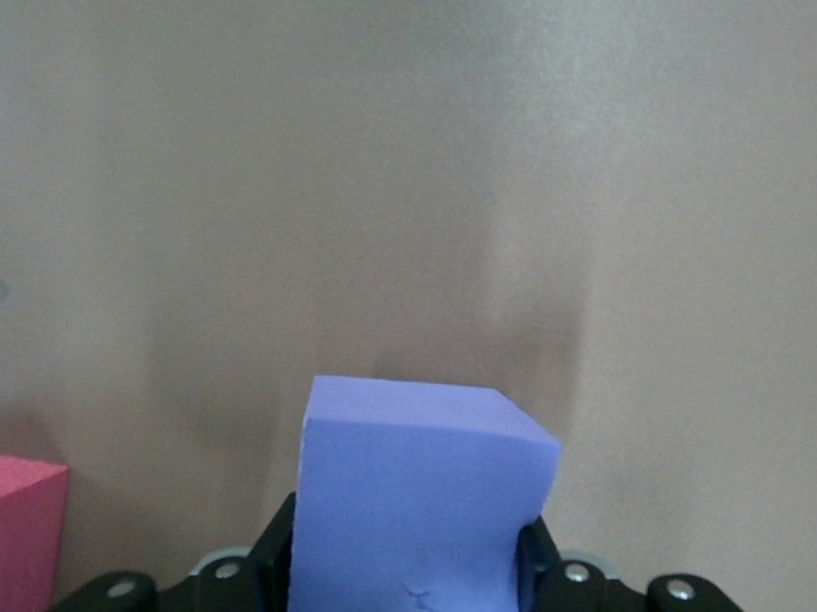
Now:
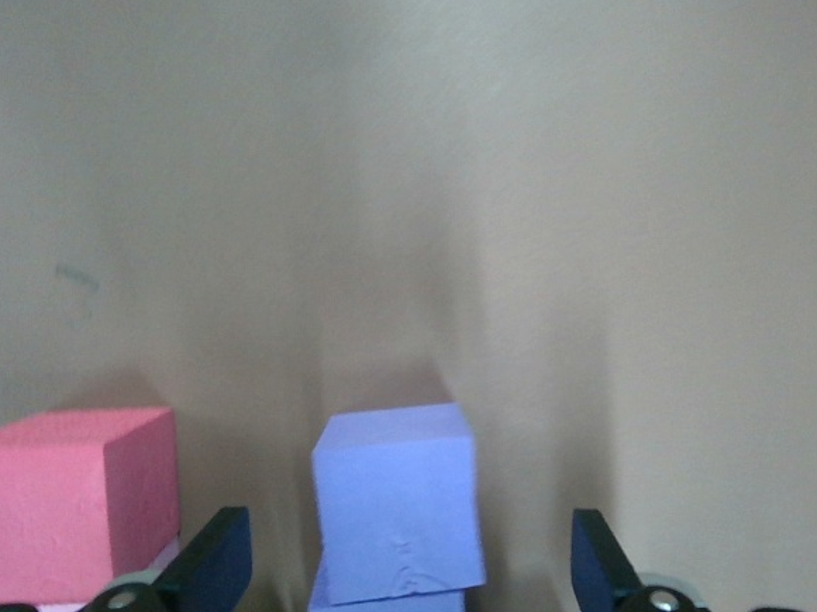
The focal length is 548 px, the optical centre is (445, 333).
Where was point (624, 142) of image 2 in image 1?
[742, 236]
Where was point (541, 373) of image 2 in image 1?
[565, 525]
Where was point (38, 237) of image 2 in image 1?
out of view
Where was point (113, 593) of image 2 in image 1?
on the gripper
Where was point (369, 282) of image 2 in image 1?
[357, 357]
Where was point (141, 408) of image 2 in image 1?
[30, 461]
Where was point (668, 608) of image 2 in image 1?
on the gripper
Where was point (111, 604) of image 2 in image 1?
on the gripper
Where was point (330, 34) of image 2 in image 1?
[371, 23]
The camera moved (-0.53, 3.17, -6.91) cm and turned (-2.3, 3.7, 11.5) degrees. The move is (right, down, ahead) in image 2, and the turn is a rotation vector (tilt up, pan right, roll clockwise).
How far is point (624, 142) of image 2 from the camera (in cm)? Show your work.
Same point in image 1: (742, 236)
Lens distortion: small
Without the rotation = (742, 236) rotated by (2.3, -3.7, -11.5) degrees = (674, 164)
Parallax in x = 674 - 624 = 50 px
Pixels from centre = 674 - 445 = 229 px
Depth = (focal length × move right - pixels from centre × move ahead) / parallax = (548 × (-0.53) - 229 × (-6.91)) / 50 = (-290.44 - (-1582.39)) / 50 = 1291.95 / 50 = 25.8 cm
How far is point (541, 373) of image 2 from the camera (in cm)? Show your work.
Same point in image 1: (565, 525)
Lens distortion: small
Without the rotation = (565, 525) rotated by (2.3, -3.7, -11.5) degrees = (560, 475)
Parallax in y = 475 - 373 = 102 px
Pixels from centre = 475 - 333 = 142 px
Depth = (focal length × move down - pixels from centre × move ahead) / parallax = (548 × 3.17 - 142 × (-6.91)) / 102 = (1737.16 - (-981.22)) / 102 = 2718.38 / 102 = 26.7 cm
